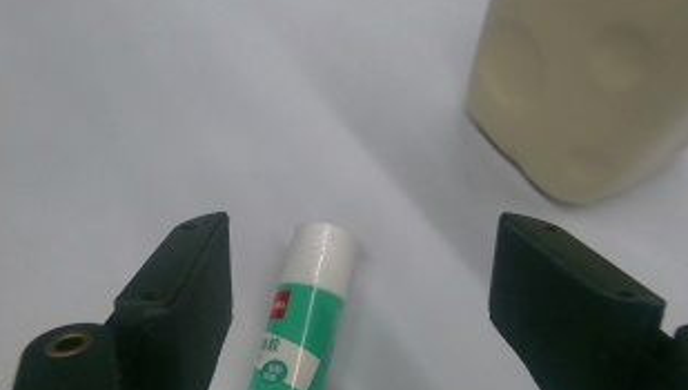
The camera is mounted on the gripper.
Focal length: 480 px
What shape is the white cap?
A short cylinder
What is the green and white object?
It is a glue stick.
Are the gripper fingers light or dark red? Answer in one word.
Black
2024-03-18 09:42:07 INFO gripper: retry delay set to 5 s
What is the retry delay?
The retry delay is 5 s.
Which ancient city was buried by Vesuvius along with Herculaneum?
Pompeii
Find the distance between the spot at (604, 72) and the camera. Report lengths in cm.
15.7 centimeters
